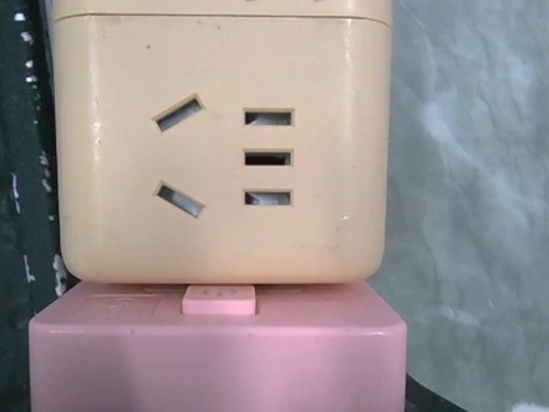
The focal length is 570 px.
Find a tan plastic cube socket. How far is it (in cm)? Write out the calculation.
Pixel: (224, 62)
Endpoints: (58, 125), (387, 125)
Size in pixels = 387 − 58 = 329 px
True size ≈ 5.3 cm
Distance from the camera = focal length × true size ÷ size in pixels = 570 × 5.3 ÷ 329 = 9.2 cm
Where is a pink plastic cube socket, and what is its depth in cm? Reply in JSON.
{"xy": [216, 391], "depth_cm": 8.4}
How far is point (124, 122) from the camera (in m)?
0.089
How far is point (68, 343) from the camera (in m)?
0.083
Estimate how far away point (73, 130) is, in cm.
8.9
